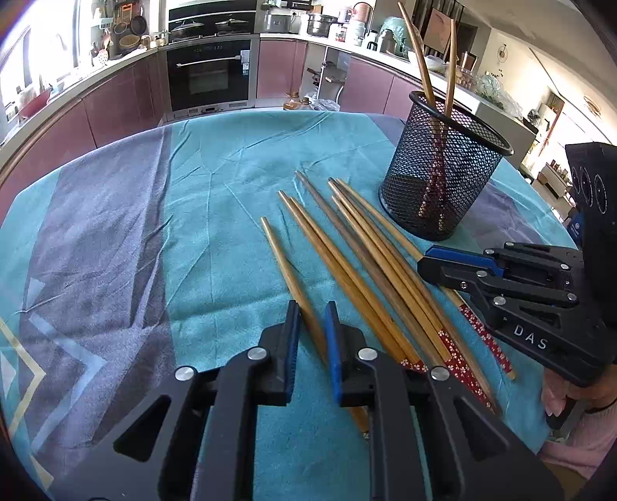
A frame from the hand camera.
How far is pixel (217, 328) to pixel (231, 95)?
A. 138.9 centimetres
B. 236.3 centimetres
B. 236.3 centimetres
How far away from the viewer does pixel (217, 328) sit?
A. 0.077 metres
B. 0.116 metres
B. 0.116 metres
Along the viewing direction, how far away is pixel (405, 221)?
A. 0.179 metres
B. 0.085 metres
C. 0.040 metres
A. 0.179 metres
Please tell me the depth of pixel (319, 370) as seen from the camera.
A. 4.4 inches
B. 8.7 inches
A. 4.4 inches
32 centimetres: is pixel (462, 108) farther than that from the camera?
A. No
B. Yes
A. No
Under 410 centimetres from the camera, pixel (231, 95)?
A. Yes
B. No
A. Yes
